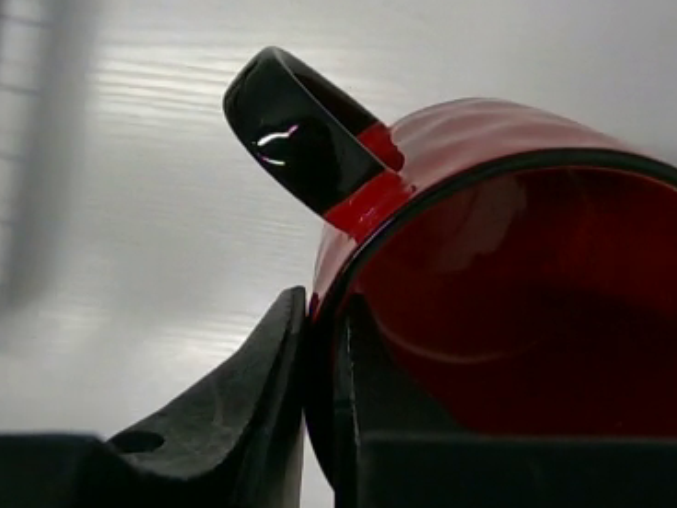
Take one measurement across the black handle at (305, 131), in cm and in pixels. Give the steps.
Actual size ~ 3.2 cm
Endpoints: (240, 75), (365, 183)
Size in the image = sqrt((365 - 240)**2 + (183 - 75)**2) = 165 px
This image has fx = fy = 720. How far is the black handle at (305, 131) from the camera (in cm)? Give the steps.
Distance from the camera = focal length * actual size / size in the image = 720 * 3.2 / 165 = 14.0 cm
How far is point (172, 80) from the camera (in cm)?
34.1
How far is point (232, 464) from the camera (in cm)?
6.6
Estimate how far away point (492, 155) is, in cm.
12.9
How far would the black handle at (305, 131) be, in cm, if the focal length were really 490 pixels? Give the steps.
Distance from the camera = focal length * actual size / size in the image = 490 * 3.2 / 165 = 9.5 cm
